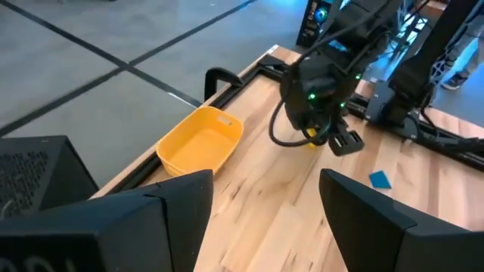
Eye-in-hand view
[request] Measure the sideways offset of the orange-yellow bin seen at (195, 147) from the jaws. I need it in m. Tell me briefly.
[reply] Best guess: 0.11 metres to the left.
[request] Along the direction of approach, how far does the orange-yellow bin lie ahead of the tips in m? Tell me briefly.
[reply] Approx. 0.36 metres.
